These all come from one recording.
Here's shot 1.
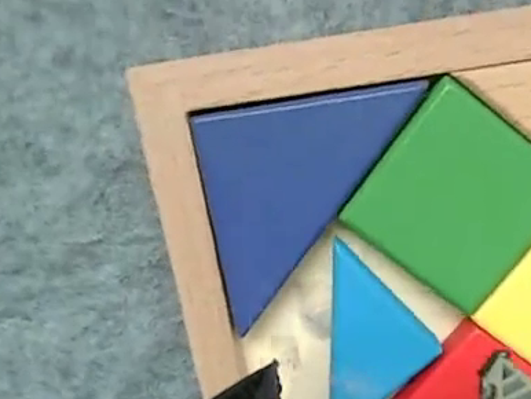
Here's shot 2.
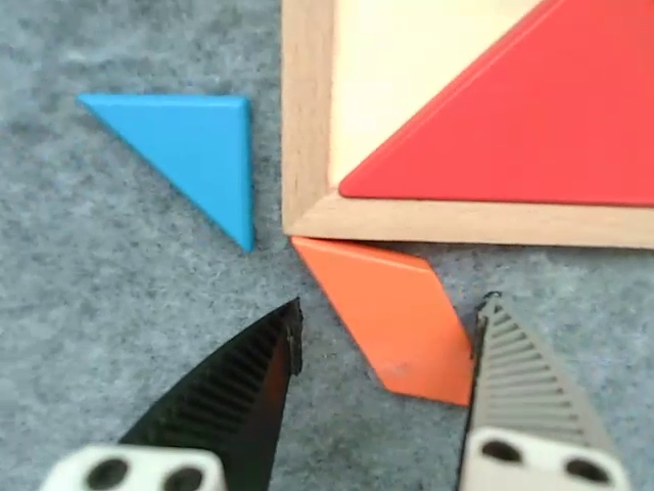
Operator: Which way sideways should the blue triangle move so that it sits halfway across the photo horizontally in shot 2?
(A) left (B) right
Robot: B
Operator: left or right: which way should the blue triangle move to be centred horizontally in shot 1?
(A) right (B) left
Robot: B
